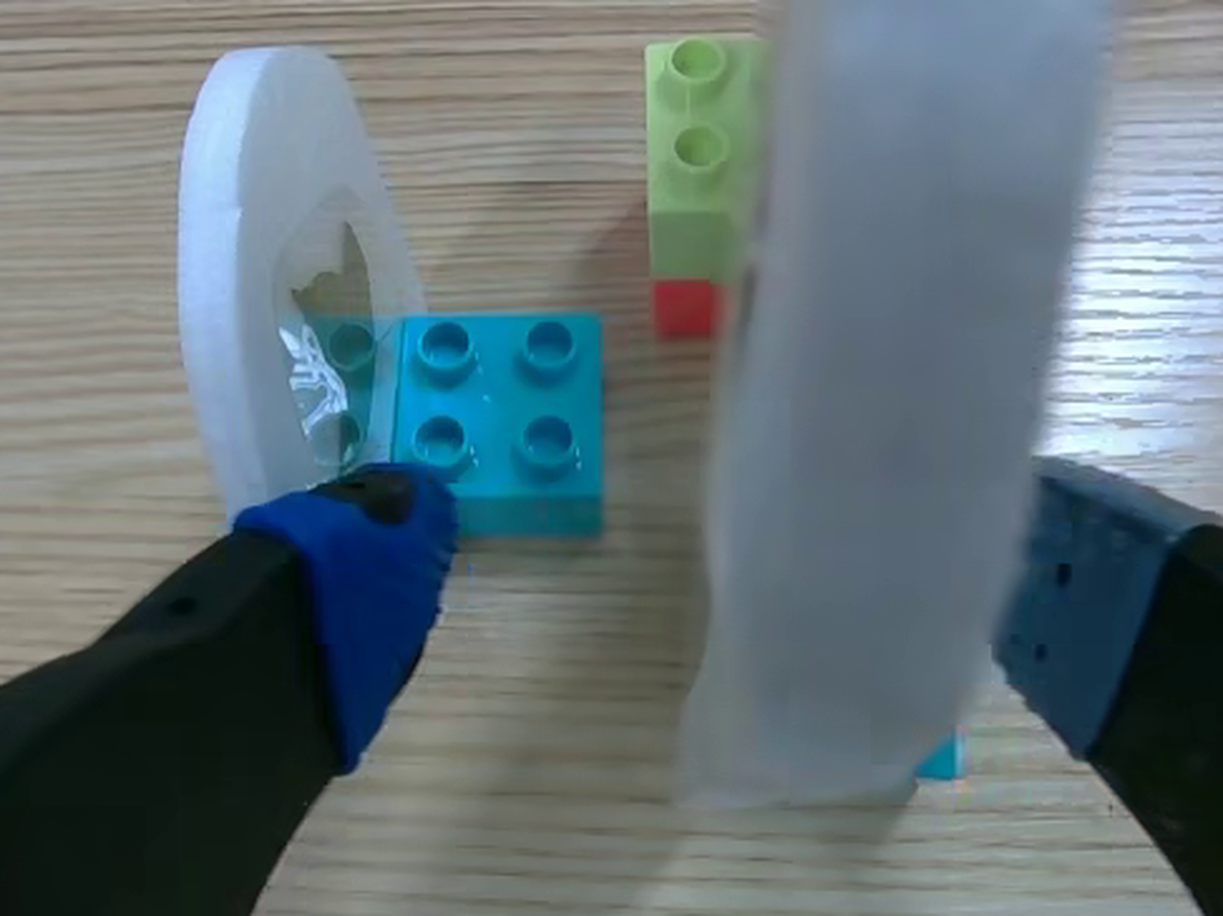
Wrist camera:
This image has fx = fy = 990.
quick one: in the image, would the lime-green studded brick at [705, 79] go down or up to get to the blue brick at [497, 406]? down
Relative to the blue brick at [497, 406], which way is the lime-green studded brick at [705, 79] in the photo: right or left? right
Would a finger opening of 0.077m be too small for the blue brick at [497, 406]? no
